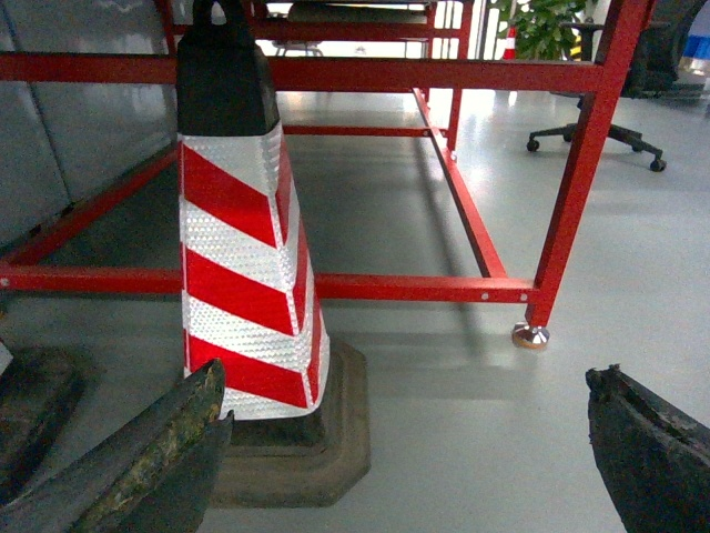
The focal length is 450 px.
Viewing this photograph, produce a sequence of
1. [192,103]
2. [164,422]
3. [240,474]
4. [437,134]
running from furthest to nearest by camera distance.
1. [437,134]
2. [240,474]
3. [192,103]
4. [164,422]

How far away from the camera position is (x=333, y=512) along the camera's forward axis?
65.1 centimetres

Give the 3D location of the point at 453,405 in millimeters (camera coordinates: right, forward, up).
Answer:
(166, 824, -242)

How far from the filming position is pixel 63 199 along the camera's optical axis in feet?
4.351

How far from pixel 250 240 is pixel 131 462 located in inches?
19.69

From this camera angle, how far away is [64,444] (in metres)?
0.735

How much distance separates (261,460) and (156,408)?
667 mm

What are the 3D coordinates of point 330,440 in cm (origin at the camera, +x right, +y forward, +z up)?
(-5.3, 71.4, -26.5)

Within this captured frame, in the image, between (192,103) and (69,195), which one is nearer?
(192,103)

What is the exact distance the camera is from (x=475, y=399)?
0.838 metres

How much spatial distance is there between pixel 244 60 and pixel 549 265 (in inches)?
26.23

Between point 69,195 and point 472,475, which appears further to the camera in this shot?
point 69,195

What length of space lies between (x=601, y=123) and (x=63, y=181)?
141.3 centimetres

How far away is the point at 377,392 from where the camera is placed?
2.786 feet

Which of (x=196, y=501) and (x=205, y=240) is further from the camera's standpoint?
(x=205, y=240)

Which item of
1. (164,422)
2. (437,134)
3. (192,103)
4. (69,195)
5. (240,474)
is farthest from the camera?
(437,134)

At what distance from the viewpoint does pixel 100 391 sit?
0.837 metres

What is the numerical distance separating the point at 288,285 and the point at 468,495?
42.1cm

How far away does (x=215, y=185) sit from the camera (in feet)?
1.719

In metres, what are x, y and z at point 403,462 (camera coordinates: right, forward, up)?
(0.065, 0.723, -0.304)

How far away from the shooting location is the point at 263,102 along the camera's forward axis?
0.499 m

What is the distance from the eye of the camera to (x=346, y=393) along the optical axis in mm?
800

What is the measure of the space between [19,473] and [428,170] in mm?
1723
